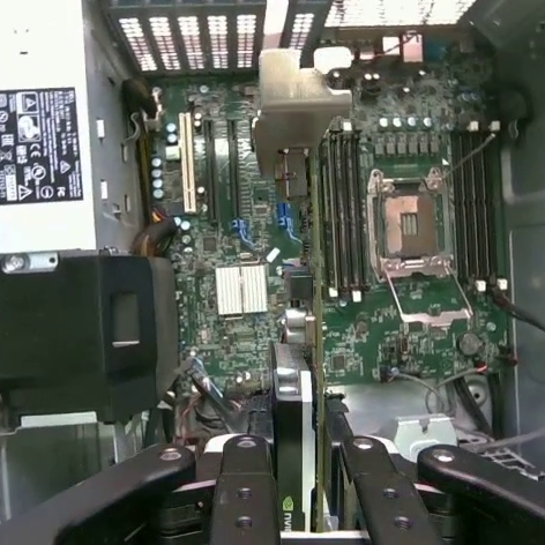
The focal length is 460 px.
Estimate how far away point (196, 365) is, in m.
0.404
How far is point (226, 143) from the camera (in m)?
0.405
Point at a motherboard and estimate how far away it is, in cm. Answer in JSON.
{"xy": [410, 174], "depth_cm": 41.7}
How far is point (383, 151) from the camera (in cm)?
41.3
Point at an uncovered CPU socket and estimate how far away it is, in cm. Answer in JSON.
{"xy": [410, 238], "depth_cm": 41.6}
